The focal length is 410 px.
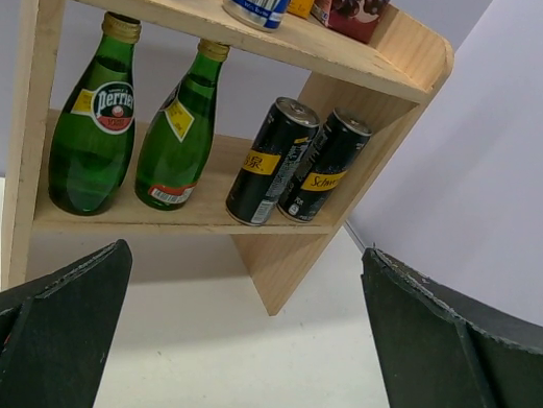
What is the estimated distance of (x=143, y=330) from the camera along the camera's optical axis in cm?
56.3

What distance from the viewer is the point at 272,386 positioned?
586 millimetres

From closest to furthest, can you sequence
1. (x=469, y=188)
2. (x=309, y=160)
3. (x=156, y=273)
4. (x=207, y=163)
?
(x=309, y=160) → (x=207, y=163) → (x=156, y=273) → (x=469, y=188)

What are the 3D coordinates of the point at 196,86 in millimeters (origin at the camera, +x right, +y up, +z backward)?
(-69, 108, -374)

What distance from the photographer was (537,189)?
736 mm

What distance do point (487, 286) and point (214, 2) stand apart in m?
0.731

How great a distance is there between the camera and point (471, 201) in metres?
0.830

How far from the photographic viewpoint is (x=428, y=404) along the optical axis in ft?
0.300

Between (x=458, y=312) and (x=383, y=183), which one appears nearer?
(x=458, y=312)

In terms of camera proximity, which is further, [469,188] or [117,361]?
[469,188]

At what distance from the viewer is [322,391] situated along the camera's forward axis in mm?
617

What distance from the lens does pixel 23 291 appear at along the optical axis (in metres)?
0.095

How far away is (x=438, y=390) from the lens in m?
0.087

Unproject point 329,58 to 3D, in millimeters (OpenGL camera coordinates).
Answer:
(53, 132, -373)

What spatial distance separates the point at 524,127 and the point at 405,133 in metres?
0.404

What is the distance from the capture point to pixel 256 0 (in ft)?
1.056

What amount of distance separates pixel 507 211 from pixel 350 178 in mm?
408

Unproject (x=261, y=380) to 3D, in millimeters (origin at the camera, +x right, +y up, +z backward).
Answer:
(-15, -254, -586)

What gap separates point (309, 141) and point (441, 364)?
1.171 feet

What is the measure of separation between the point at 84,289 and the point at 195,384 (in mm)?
480

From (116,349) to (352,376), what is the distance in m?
0.376

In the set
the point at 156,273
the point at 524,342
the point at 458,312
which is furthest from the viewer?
the point at 156,273

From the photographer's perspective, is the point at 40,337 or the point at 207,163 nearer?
the point at 40,337
